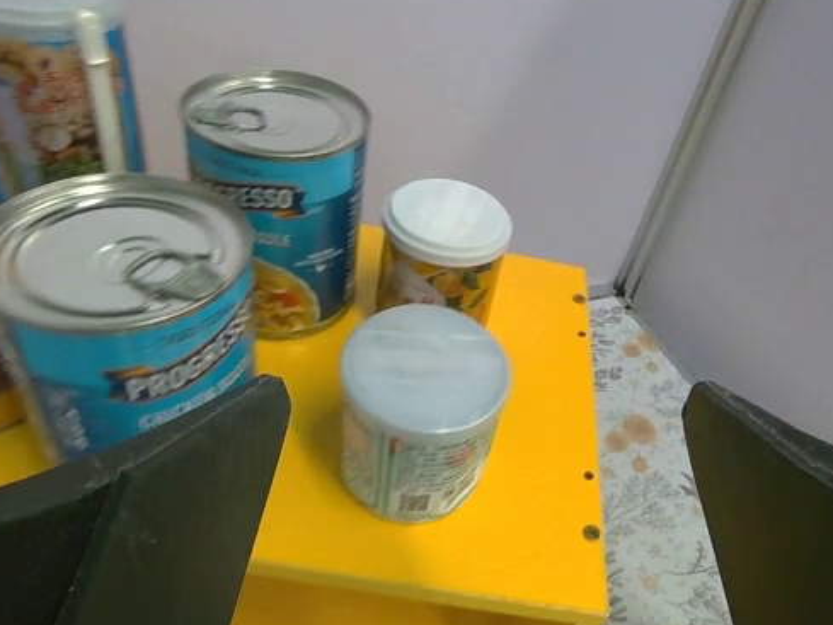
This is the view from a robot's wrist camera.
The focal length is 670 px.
Operator: What forward advance puts the fingertips level with the short white-lidded can at (425,372) in centimeters?
Robot: Approximately 6.9 centimeters.
Operator: Please report the distance between the fingertips and the grey-lidded can at (276,137). Measure in centimeters.
Robot: Estimated at 20.0 centimeters.
Operator: What's the straight-line gap from fingertip to the pale-lidded can at (19,9) in centimeters?
Robot: Estimated at 26.0 centimeters.
